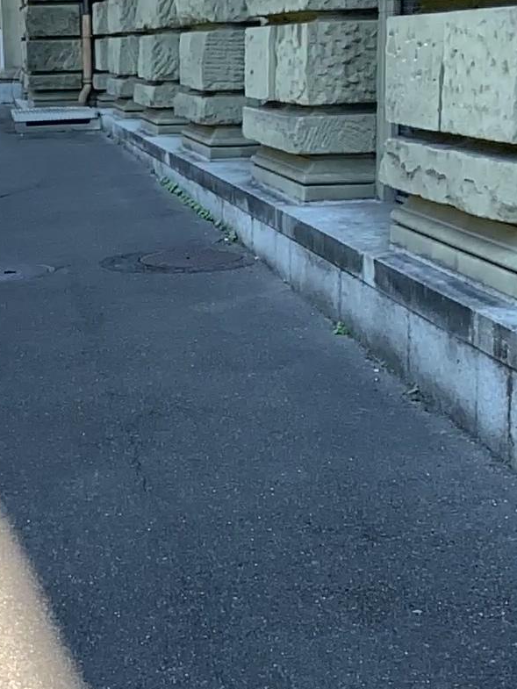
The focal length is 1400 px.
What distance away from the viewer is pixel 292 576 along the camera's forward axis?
380 cm

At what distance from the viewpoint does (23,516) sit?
169 inches

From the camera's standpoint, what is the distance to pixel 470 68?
4996mm

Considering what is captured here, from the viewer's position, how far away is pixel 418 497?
437cm
